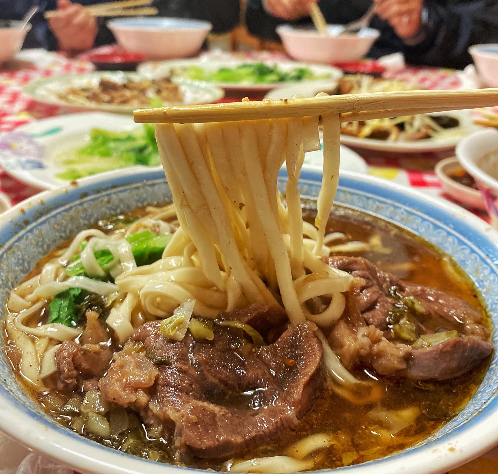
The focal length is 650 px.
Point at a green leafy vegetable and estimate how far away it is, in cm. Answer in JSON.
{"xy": [249, 74], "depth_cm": 84.0}
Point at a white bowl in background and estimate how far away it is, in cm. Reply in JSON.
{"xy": [159, 35], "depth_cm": 92.6}
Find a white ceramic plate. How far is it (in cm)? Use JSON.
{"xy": [218, 64], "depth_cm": 90.4}
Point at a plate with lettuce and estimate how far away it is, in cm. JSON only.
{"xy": [240, 73], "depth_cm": 84.3}
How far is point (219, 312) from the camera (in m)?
0.466
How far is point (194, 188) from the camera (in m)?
0.448
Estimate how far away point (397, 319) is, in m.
0.477
